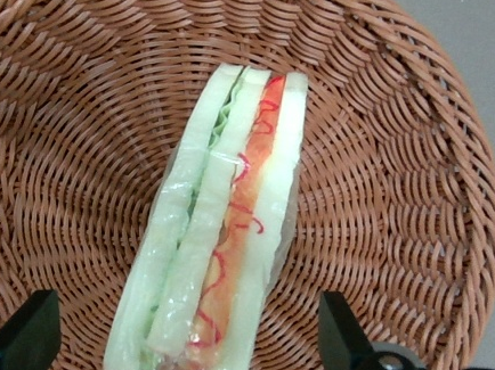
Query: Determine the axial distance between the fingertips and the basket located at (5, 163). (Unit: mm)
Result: The basket located at (5, 163): 93 millimeters.
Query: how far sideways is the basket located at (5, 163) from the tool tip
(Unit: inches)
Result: Roughly 4.4 inches to the left.
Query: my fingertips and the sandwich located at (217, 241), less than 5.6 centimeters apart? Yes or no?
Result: yes
